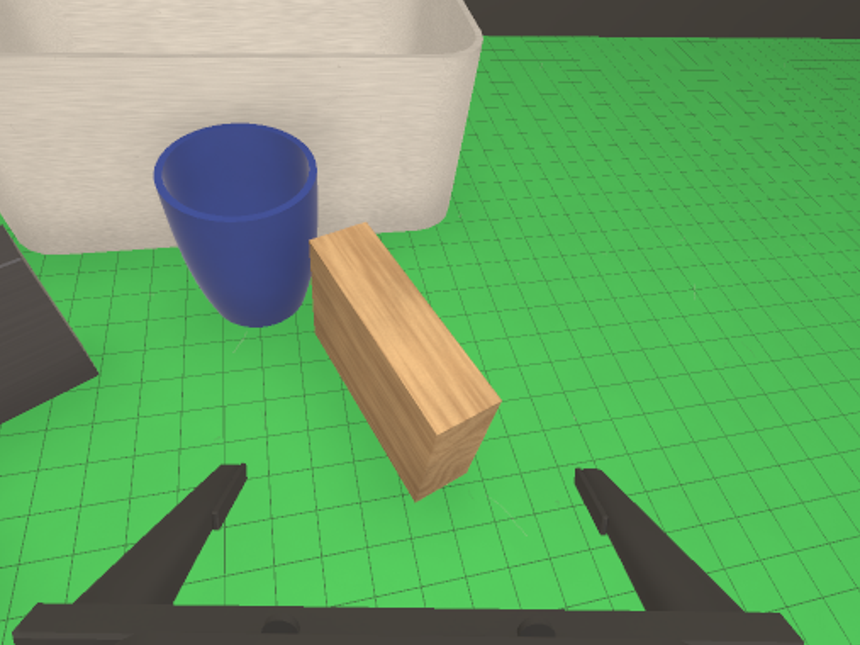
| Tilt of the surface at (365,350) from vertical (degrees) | 0 |
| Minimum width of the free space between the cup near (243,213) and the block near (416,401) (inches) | 0.3 |
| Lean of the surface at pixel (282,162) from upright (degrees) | 1 |
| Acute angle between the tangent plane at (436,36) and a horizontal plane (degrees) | 90 |
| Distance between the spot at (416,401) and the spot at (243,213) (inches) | 6.8 |
